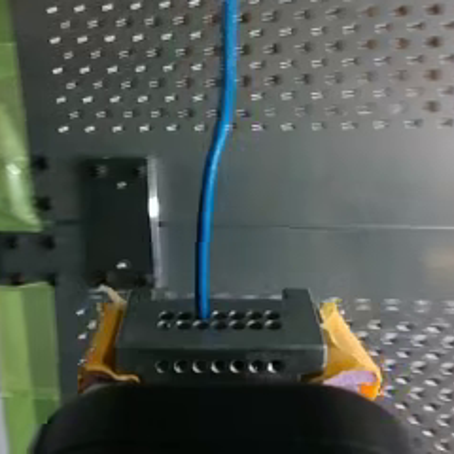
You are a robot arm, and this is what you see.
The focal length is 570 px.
What's your best estimate of how long the black bracket at (122, 203) is? Round it.
Answer:
10cm.
what is distance of the black bracket at (122, 203) to the camera
Round it.
Answer:
41cm.
What would you say the width of the black bracket at (122, 203) is? Round it.
Answer:
5cm.
